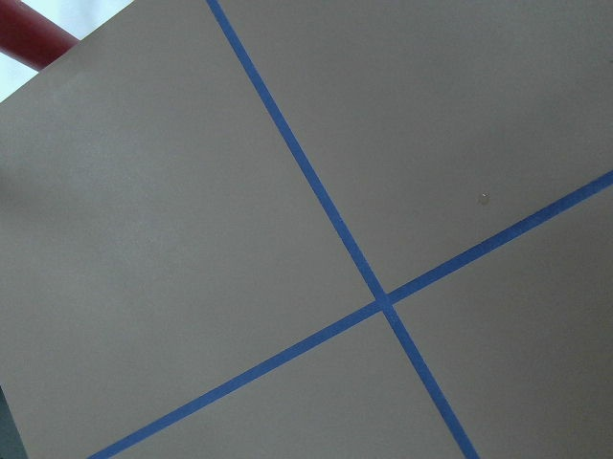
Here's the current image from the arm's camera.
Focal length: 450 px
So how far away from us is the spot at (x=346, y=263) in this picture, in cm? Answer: 39.5 cm
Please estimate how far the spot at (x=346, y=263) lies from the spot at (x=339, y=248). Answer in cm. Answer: 1.5 cm
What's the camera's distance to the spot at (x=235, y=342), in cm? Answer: 41.3 cm
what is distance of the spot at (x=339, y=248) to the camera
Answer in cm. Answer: 39.7 cm
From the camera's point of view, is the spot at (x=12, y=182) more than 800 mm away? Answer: Nope
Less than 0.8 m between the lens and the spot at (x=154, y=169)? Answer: Yep
